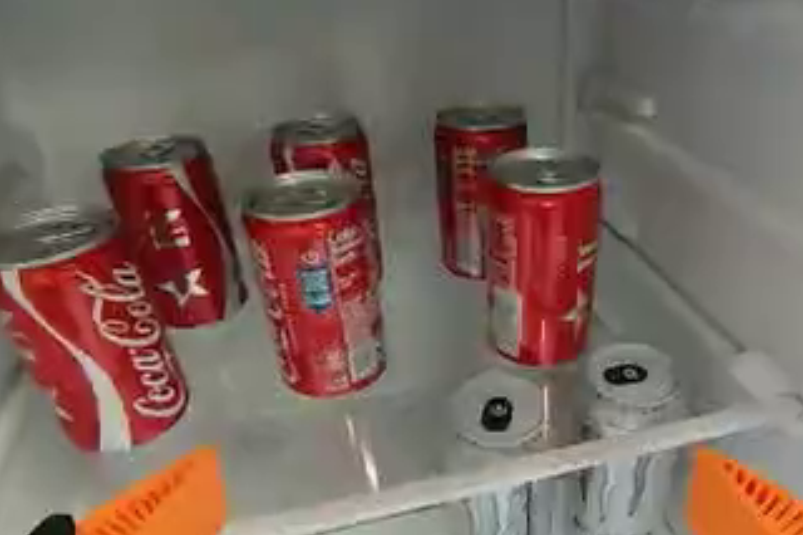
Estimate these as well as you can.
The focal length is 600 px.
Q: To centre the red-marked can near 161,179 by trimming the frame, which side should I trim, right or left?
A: Right.
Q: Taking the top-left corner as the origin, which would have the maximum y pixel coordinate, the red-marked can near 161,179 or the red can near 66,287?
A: The red can.
